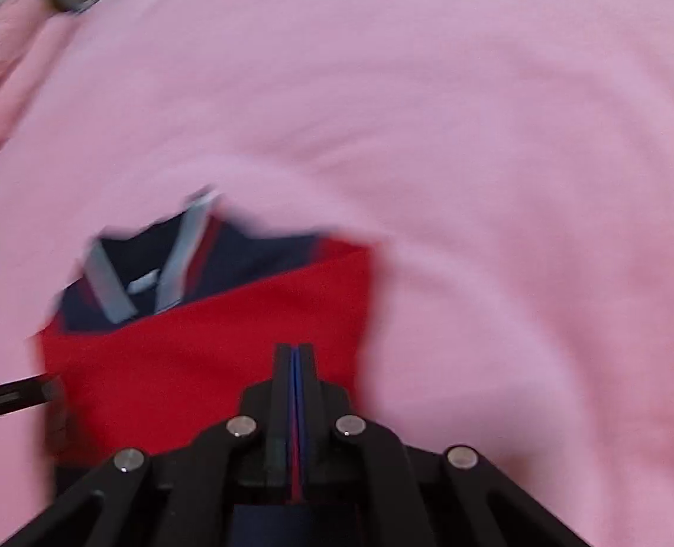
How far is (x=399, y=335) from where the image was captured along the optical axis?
18.6 centimetres

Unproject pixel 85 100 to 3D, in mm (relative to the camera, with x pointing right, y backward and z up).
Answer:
(-415, -450, 291)

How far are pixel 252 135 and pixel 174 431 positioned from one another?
0.224 metres

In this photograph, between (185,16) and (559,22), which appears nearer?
(559,22)

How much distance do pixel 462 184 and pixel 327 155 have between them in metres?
0.093

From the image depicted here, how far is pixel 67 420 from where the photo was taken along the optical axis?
0.711ft

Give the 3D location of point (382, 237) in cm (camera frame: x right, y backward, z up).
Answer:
(2.6, -20.8, 2.1)

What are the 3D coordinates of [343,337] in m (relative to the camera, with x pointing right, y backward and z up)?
(0.004, -0.184, -0.032)

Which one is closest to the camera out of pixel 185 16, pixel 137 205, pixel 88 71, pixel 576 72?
pixel 576 72

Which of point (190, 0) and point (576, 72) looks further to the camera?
point (190, 0)

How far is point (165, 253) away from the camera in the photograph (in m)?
0.242

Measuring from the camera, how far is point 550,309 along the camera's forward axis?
0.540 feet

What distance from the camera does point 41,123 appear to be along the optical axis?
1.716ft

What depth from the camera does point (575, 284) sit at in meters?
0.163

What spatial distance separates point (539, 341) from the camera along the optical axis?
6.38 inches

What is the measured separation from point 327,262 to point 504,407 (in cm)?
12.2

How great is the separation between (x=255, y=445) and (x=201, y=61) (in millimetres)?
412

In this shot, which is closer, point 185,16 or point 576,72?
point 576,72

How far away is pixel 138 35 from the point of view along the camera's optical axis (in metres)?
0.483

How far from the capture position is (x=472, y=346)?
0.565 ft

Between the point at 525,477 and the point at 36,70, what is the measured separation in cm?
142.3

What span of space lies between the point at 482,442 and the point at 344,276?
0.114 meters

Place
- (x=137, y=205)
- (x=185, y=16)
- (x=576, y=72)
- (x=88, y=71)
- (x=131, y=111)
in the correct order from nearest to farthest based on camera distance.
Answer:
(x=576, y=72)
(x=137, y=205)
(x=131, y=111)
(x=185, y=16)
(x=88, y=71)
